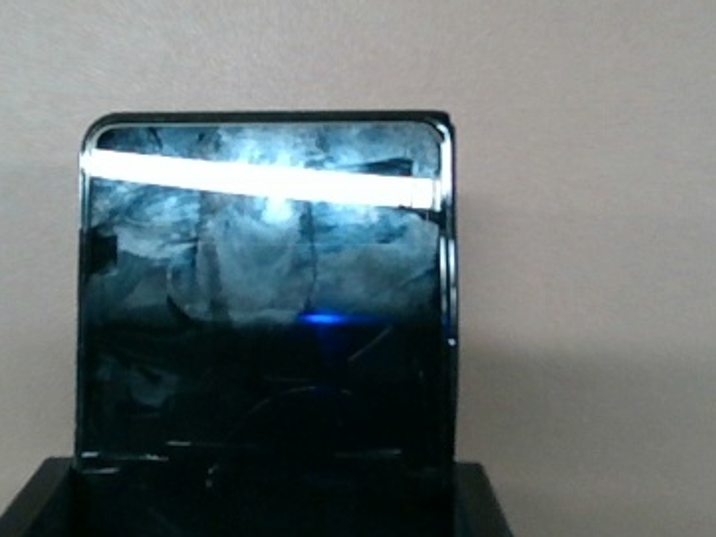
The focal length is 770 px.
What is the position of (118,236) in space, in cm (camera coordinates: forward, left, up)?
(14.6, 4.6, 0.6)

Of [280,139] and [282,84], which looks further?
[282,84]

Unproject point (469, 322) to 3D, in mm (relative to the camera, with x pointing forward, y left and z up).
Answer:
(211, -30, -14)

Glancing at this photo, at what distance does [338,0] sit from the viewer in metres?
0.202

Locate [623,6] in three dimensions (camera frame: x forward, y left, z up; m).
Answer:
(0.209, -0.073, 0.072)

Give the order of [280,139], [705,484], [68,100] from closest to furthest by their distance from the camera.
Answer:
[280,139], [68,100], [705,484]

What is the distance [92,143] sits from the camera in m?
0.146

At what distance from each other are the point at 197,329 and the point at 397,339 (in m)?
0.038

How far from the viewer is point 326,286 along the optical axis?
14.5 centimetres

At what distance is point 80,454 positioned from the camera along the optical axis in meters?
0.147

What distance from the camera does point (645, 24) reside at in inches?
8.27

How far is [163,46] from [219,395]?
0.334 feet

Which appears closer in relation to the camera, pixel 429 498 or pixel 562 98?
pixel 429 498

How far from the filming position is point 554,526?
216 mm

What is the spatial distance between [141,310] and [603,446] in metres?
0.135

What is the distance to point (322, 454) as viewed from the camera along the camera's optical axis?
0.146 meters

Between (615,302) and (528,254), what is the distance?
0.090 ft

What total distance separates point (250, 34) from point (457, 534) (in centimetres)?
13.3

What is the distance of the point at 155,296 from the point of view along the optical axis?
5.74 inches

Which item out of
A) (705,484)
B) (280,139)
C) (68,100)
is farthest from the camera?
(705,484)

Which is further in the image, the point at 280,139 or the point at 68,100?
the point at 68,100

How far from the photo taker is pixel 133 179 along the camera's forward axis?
0.477 ft

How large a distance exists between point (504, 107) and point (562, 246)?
0.041m
